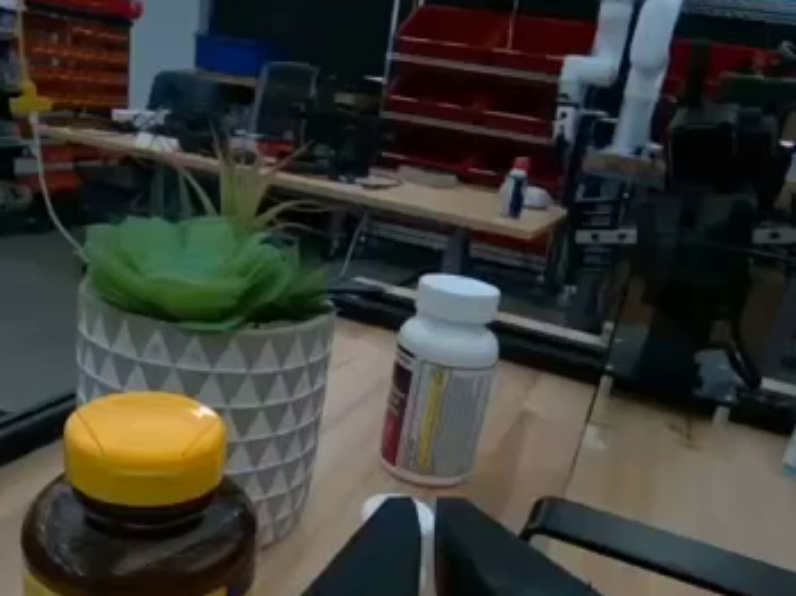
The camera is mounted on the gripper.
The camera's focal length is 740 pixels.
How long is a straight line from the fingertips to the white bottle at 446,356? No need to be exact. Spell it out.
thirty-five centimetres
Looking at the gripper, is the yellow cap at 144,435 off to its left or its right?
left
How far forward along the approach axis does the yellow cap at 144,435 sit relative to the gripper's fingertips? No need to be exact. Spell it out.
ten centimetres
